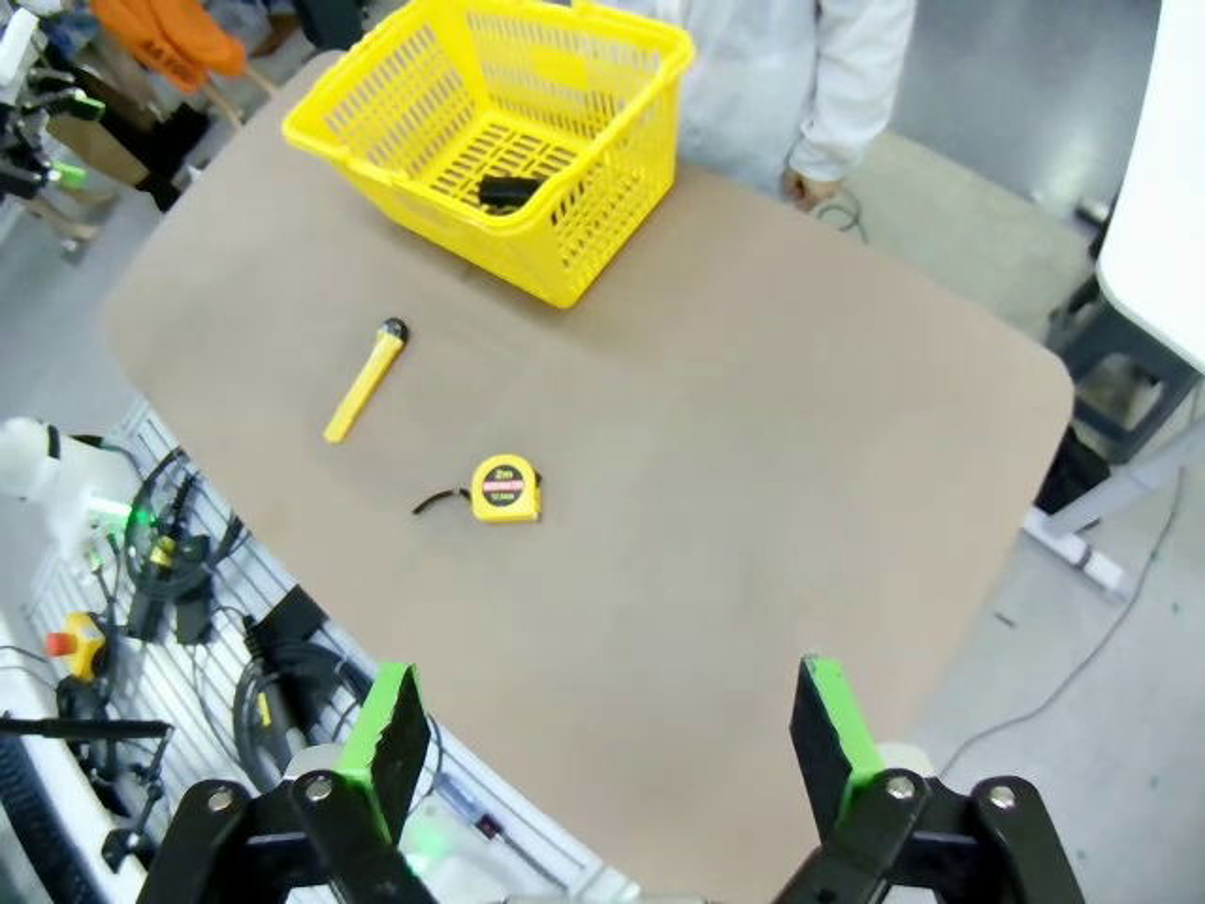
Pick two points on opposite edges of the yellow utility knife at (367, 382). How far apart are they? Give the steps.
True size ≈ 14.3 cm
Edge pixels: (335, 444), (400, 321)
Apparent size = sqrt((400 - 335)^2 + (444 - 321)^2) = 139 px
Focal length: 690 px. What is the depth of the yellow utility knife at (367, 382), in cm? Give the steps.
Depth = focal length * true size / apparent size = 690 * 14.3 / 139 = 71.0 cm
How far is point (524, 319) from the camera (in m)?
0.67
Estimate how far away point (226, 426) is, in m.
0.71
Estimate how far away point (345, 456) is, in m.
0.66
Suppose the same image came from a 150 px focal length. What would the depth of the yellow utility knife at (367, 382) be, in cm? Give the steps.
Depth = focal length * true size / apparent size = 150 * 14.3 / 139 = 15.4 cm
